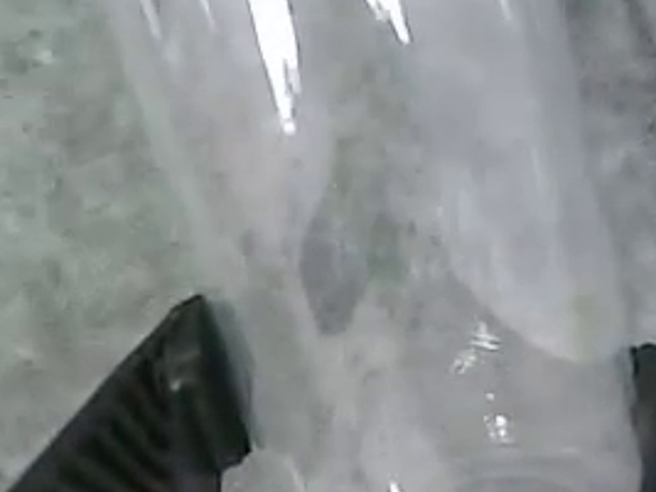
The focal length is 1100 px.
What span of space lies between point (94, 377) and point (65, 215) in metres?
0.025

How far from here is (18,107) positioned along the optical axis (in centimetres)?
16.4

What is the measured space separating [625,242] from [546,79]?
30mm

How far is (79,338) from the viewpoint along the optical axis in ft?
0.565

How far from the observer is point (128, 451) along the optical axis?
11.3cm

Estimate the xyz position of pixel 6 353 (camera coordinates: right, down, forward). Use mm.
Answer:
(-47, 16, 173)

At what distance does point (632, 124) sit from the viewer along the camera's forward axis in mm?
163

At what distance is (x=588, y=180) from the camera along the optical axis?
0.165 meters

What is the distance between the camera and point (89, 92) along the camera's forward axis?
163 millimetres

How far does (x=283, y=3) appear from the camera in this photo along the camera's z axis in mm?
139

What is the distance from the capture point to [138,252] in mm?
169

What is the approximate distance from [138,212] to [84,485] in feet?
0.218

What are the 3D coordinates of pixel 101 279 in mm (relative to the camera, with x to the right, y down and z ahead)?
(-33, 5, 170)
